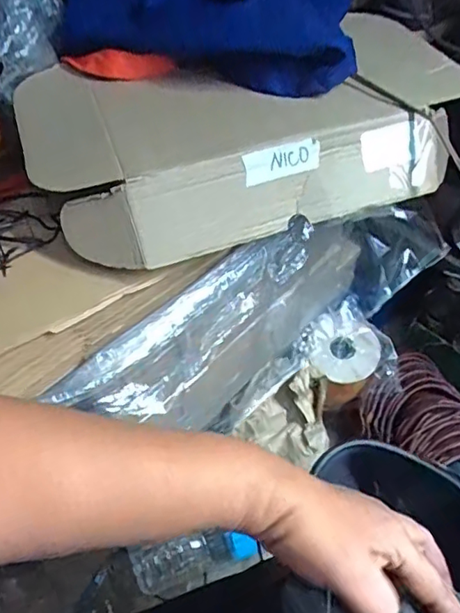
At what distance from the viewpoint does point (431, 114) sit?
0.46m

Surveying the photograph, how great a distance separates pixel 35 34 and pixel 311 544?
0.46m

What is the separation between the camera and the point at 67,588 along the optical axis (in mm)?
707

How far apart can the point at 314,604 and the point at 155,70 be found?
0.43m

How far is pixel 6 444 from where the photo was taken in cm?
25.1

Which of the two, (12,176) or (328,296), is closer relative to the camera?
(12,176)

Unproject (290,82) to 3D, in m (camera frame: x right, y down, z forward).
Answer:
(0.049, -0.180, 0.449)

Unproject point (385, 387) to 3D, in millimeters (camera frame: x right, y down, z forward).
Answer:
(225, 117, 789)

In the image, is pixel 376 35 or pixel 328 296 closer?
pixel 376 35

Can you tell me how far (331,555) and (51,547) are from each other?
5.50 inches

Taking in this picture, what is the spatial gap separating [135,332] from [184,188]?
127mm

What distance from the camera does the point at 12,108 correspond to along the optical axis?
0.49 metres

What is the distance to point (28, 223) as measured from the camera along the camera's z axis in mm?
478

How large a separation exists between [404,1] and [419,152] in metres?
0.21

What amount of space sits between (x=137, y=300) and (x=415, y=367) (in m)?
0.51

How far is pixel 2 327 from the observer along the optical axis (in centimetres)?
40.9

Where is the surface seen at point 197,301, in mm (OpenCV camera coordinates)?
(-29, -4, 479)

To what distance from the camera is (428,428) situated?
0.75m

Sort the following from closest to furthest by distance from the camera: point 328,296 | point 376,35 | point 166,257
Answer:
point 166,257 → point 376,35 → point 328,296

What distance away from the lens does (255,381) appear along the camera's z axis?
69.7 centimetres

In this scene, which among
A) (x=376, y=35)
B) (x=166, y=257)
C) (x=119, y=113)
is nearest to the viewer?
(x=166, y=257)

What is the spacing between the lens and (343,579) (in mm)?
268

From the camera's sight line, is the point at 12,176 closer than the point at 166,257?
No
